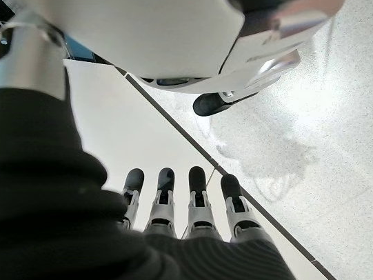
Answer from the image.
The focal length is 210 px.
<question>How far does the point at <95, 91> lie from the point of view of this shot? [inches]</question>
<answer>18.7 inches.</answer>
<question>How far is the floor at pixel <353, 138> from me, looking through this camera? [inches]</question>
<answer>23.0 inches.</answer>
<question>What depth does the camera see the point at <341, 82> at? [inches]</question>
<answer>22.2 inches.</answer>
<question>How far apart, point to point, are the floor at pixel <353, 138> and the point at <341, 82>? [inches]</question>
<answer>5.8 inches.</answer>
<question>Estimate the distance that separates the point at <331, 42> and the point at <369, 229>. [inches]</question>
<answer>19.1 inches.</answer>
